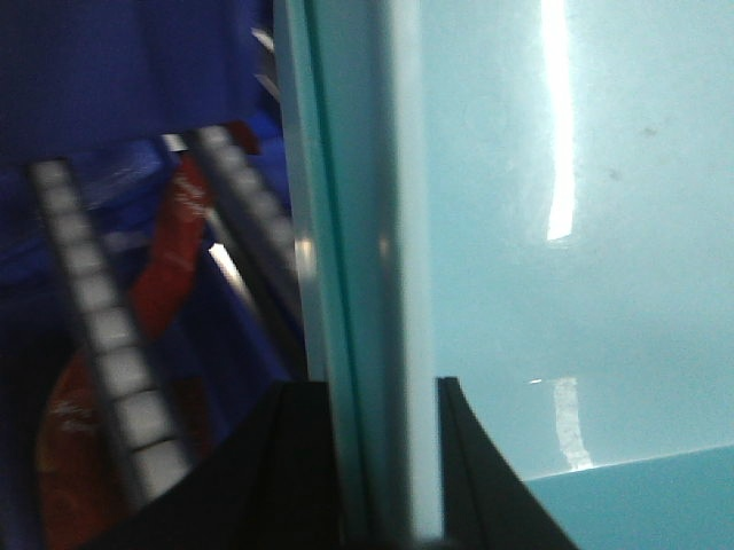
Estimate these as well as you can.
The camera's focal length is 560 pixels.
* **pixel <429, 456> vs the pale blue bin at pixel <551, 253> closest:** pixel <429, 456>
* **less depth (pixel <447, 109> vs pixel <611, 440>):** pixel <447, 109>
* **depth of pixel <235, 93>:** 50 cm
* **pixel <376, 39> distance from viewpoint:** 6 cm
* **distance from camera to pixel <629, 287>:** 19 cm
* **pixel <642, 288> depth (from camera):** 19 cm
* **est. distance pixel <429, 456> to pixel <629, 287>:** 14 cm
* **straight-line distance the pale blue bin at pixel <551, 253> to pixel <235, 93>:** 39 cm
